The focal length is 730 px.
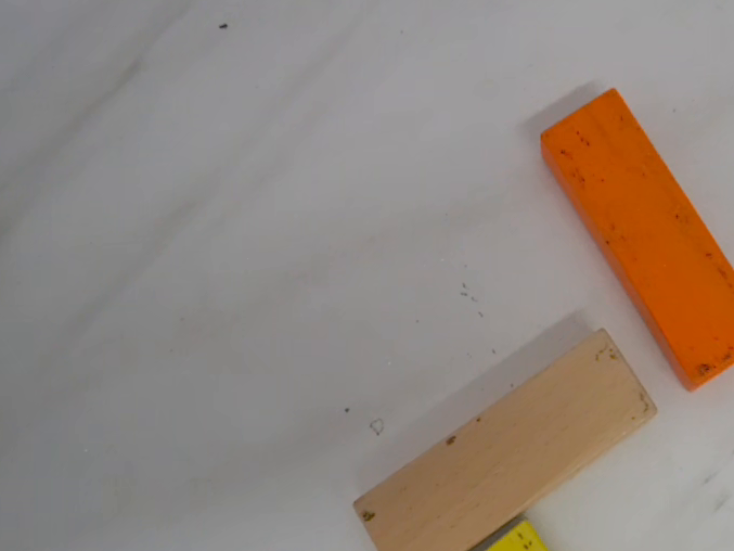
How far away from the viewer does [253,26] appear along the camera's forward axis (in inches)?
11.14

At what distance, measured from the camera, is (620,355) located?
0.20 meters

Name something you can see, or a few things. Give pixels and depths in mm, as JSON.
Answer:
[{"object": "orange plank", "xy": [655, 238], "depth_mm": 210}]

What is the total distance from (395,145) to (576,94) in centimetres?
6.3

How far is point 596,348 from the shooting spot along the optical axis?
0.21 meters

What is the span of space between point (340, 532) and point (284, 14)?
16.7 cm

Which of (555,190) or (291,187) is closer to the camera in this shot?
(555,190)

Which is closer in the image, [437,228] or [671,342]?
[671,342]

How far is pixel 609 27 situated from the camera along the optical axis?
24.9cm

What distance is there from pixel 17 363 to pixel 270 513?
0.10 m

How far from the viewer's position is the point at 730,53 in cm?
23.5

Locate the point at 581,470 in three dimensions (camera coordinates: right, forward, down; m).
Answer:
(0.065, 0.207, 0.054)

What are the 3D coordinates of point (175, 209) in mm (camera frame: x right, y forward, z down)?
(-59, 270, -18)

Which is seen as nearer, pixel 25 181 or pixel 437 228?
pixel 437 228

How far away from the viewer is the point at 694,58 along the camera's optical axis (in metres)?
0.24

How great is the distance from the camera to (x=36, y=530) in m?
0.25

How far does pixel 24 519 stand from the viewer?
0.25 meters

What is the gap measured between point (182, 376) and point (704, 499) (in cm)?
16.8
